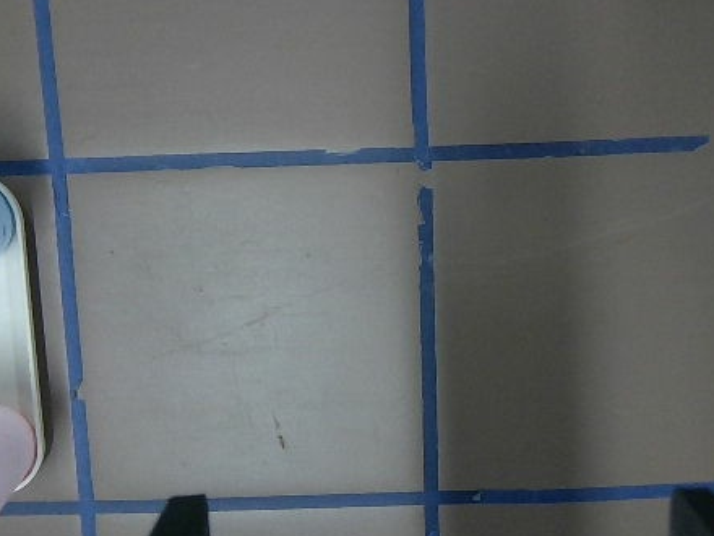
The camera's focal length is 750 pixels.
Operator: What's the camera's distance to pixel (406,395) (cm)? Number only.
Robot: 51.8
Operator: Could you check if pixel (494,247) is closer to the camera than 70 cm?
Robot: Yep.
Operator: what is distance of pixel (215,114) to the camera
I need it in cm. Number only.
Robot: 48.6
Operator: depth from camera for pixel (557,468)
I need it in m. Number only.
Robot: 0.525
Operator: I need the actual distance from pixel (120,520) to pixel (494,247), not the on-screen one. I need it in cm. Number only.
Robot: 32.4
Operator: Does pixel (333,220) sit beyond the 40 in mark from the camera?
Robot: Nope.
